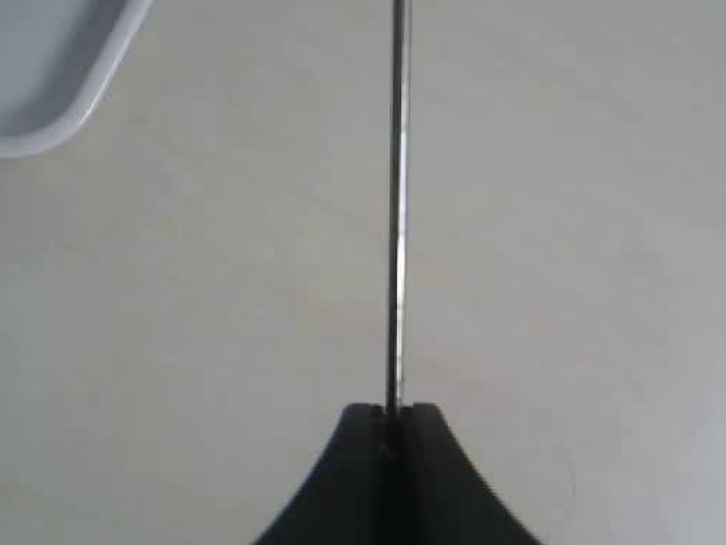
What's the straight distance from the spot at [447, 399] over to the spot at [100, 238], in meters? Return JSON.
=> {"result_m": 0.131}
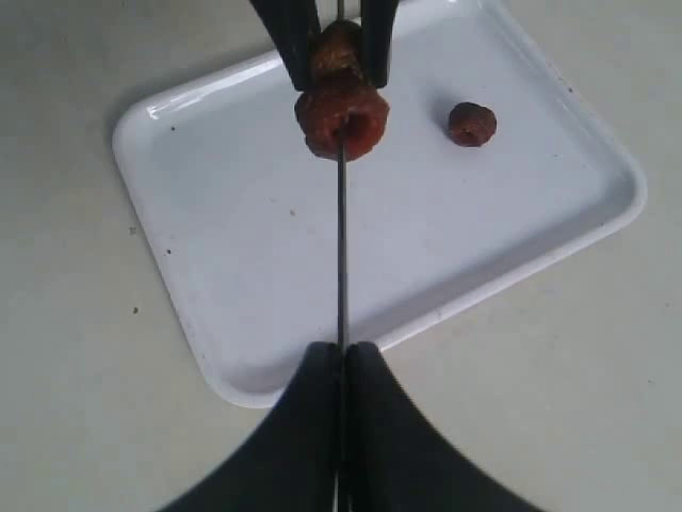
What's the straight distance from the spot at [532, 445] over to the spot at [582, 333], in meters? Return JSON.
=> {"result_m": 0.062}
